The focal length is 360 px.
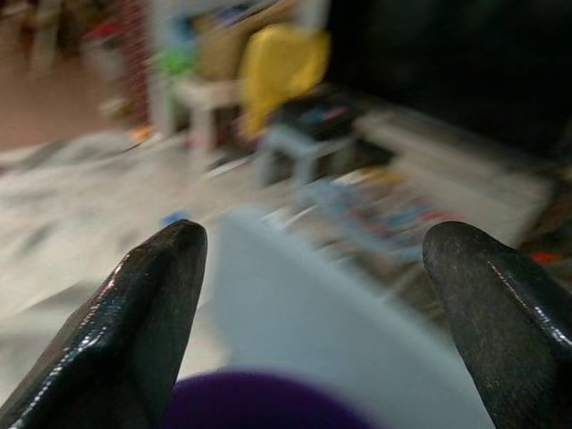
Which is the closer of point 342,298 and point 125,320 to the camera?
point 125,320

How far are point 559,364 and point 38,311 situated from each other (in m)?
1.160

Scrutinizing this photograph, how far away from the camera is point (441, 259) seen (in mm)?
92

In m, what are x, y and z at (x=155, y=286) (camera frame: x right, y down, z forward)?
(-0.024, 0.014, 0.067)

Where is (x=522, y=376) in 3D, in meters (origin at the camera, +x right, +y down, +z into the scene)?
(0.042, 0.029, 0.063)

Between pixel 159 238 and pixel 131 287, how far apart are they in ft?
0.064

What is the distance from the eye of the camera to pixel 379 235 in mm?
1115

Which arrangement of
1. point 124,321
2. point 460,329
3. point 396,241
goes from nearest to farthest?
point 124,321 < point 460,329 < point 396,241

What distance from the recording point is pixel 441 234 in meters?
0.094

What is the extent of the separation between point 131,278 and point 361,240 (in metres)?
0.826

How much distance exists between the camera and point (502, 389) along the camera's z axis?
6.8cm

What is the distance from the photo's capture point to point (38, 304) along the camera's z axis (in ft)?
3.197

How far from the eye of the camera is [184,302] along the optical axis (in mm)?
79

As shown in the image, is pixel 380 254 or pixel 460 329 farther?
pixel 380 254

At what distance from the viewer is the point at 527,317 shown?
0.204ft

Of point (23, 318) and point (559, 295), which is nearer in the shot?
point (559, 295)

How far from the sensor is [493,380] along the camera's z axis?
0.071 metres

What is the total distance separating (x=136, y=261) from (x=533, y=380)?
74 millimetres

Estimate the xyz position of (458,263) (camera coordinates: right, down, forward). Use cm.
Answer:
(4.0, 1.2, 8.4)

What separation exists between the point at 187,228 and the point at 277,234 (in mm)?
297

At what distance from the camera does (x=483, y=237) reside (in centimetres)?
8.3

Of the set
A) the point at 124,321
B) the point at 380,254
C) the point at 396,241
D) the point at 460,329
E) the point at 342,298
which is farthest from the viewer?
the point at 396,241
